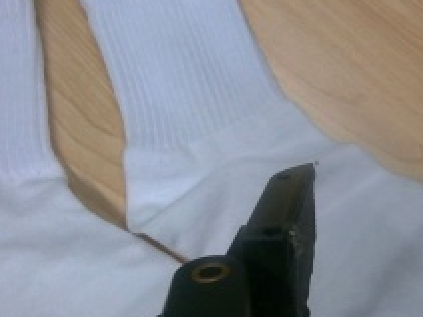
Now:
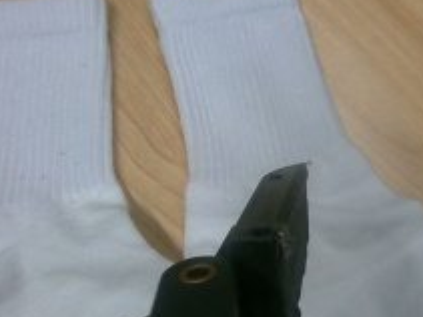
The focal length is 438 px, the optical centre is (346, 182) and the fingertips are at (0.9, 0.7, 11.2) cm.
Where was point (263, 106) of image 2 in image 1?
[196, 71]
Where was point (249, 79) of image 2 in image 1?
[181, 48]
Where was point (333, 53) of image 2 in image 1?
[263, 18]
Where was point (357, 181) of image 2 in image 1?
[295, 133]
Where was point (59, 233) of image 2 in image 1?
out of view
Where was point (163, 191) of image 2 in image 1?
[103, 163]
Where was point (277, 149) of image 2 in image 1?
[213, 110]
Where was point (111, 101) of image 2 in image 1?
[45, 83]
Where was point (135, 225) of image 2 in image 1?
[74, 194]
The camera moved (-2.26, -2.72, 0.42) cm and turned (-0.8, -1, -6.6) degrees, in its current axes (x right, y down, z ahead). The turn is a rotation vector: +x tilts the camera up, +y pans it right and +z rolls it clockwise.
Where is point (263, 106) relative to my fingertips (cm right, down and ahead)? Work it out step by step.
Match in image 1: (196, 71)
Lens distortion: small
Without the rotation = (196, 71) rotated by (0.8, 1, 6.6) degrees = (218, 49)
Parallax in y = 49 - 106 = -57 px
Pixels from centre = 49 - 182 = -133 px
Depth = (focal length · move down - pixels from centre · move ahead) / parallax = (438 · (-2.72) - (-133) · 0.42) / (-57) = (-1191.36 - (-55.86)) / (-57) = -1135.5 / (-57) = 19.9 cm
Right of the camera = (x - centre x) · depth / focal length = (263 - 346) · 19.9 / 438 = -3.8 cm
Down from the camera = (y - centre y) · depth / focal length = (106 - 182) · 19.9 / 438 = -3.5 cm
From the fingertips = (right, down, depth) - fingertips = (-3.8, -3.5, 19.9) - (0.9, 0.7, 11.2) = (-4.7, -4.2, 8.7) cm
If I closed now, would that point be between the fingertips? no
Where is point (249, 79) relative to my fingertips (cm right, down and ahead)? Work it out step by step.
Match in image 1: (181, 48)
Lens distortion: small
Without the rotation = (181, 48) rotated by (0.8, 1, 6.6) degrees = (206, 24)
Parallax in y = 24 - 79 = -55 px
Pixels from centre = 24 - 182 = -158 px
Depth = (focal length · move down - pixels from centre · move ahead) / parallax = (438 · (-2.72) - (-158) · 0.42) / (-55) = (-1191.36 - (-66.36)) / (-55) = -1125 / (-55) = 20.5 cm
Right of the camera = (x - centre x) · depth / focal length = (249 - 346) · 20.5 / 438 = -4.5 cm
Down from the camera = (y - centre y) · depth / focal length = (79 - 182) · 20.5 / 438 = -4.8 cm
From the fingertips = (right, down, depth) - fingertips = (-4.5, -4.8, 20.5) - (0.9, 0.7, 11.2) = (-5.4, -5.5, 9.3) cm
If I closed now, would that point be between the fingertips? no
